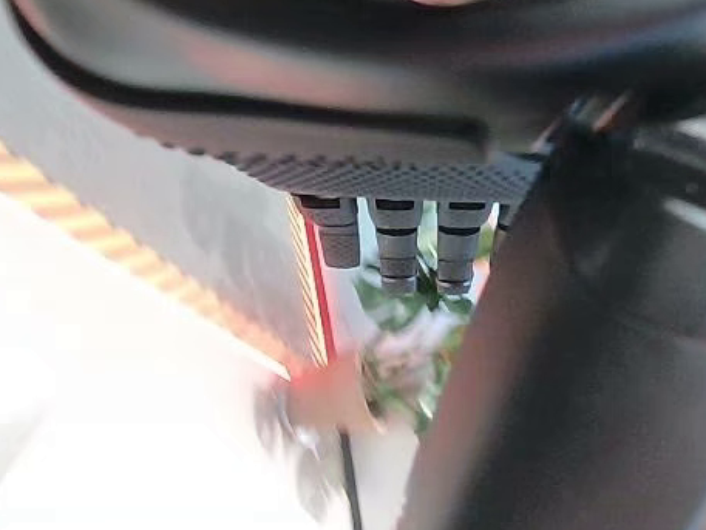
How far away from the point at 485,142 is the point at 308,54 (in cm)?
2.5

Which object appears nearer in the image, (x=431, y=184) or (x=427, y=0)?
(x=427, y=0)

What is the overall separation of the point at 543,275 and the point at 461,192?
0.030 meters

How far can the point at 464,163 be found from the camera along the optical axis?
72 millimetres

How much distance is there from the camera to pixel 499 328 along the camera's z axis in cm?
6.8

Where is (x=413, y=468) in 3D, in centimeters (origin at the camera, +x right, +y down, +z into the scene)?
(1.1, 3.8, 8.4)

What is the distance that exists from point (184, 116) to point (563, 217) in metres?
0.051

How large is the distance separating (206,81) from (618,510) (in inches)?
3.05

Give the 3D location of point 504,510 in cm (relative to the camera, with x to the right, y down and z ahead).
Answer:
(2.3, 3.7, 6.6)

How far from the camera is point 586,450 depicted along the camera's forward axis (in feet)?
0.192

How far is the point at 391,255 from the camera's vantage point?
0.164 m

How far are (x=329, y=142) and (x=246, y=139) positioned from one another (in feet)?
0.039

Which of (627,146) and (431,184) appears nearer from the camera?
(627,146)

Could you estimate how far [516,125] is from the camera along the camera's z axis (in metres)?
0.060

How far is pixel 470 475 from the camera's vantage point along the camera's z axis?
7.0 centimetres

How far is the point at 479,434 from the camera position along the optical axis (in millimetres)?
69

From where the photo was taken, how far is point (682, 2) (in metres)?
0.043

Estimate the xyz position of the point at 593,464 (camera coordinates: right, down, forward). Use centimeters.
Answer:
(3.3, 2.7, 5.8)

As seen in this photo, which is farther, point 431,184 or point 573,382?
point 431,184

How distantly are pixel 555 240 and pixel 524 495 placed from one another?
0.038 m

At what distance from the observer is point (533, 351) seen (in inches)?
2.45
